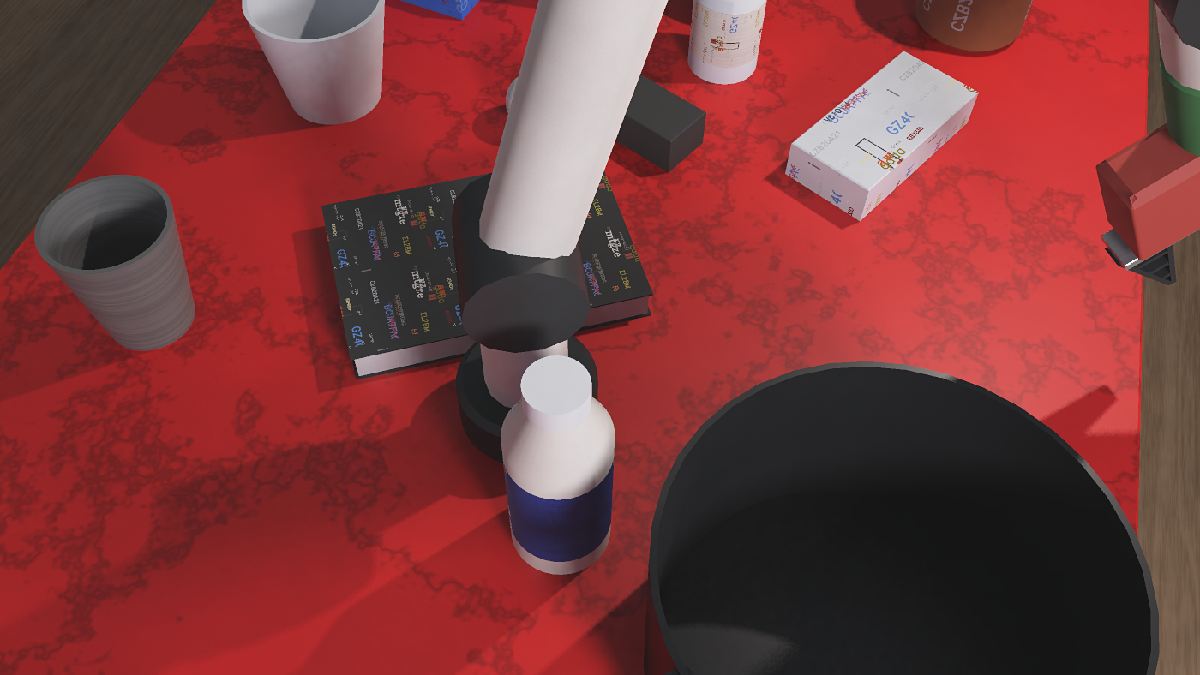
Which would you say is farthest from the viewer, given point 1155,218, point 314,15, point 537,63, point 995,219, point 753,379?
point 314,15

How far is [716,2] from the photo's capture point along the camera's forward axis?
735mm

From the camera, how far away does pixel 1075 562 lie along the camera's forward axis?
501mm

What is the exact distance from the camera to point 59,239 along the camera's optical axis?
0.609m

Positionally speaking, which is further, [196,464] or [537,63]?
[196,464]

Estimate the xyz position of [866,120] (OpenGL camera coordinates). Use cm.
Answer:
(17.1, 14.0, -72.6)

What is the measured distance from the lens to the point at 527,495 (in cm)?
50.9

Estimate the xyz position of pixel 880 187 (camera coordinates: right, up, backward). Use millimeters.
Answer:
(175, 94, -703)

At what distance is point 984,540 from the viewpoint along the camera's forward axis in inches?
22.16

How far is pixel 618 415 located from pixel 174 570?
0.243 meters

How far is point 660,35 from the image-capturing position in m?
0.817

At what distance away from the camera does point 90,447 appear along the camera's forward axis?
0.609 metres

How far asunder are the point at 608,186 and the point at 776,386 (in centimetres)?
24.0

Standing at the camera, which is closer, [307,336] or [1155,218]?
[1155,218]

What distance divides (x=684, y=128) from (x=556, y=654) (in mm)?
345

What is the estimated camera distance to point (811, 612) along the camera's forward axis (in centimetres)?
55.5

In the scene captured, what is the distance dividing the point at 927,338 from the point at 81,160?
1.420 m
